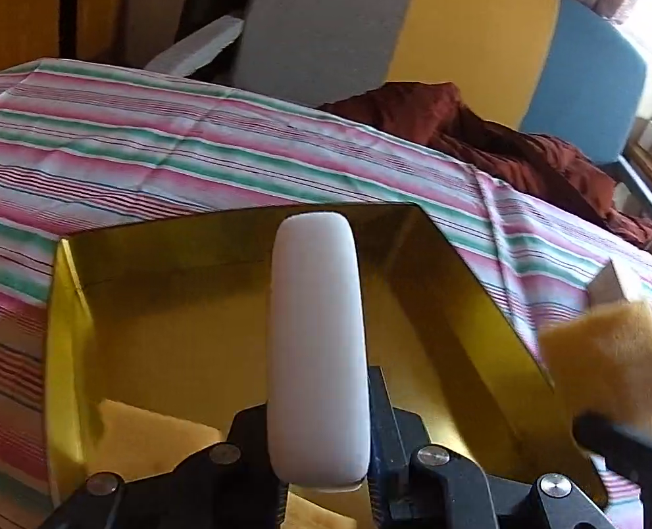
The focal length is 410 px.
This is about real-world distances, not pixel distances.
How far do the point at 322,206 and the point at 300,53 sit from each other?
77.5 centimetres

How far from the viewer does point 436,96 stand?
610 millimetres

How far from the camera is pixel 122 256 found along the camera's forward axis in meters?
0.251

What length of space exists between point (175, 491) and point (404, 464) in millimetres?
44

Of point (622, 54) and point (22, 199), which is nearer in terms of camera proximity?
point (22, 199)

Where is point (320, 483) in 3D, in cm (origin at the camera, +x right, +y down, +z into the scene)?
(-0.1, 3.8, 6.2)

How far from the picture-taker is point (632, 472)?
0.333ft

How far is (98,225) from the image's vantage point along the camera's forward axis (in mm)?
297

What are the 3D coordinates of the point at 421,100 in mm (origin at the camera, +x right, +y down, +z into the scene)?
(154, -266, 603)

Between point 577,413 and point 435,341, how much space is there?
161 millimetres

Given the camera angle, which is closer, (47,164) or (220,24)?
(47,164)

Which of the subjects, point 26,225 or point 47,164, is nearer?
point 26,225

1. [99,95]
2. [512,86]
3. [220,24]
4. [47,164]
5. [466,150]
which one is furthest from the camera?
[512,86]

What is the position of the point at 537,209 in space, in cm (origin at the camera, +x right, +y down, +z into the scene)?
(29.1, -7.6, 49.9)

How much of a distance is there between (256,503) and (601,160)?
127.6 centimetres

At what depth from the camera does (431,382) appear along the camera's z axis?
272 millimetres

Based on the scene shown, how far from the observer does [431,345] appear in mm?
293

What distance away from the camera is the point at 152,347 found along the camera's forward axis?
0.783 ft

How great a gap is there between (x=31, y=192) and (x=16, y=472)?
256 mm

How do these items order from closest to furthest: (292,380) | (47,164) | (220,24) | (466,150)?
(292,380) → (47,164) → (466,150) → (220,24)

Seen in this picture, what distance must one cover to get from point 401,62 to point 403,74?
0.033 metres

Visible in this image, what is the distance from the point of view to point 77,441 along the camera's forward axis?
6.96 inches

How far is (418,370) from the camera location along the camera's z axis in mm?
276
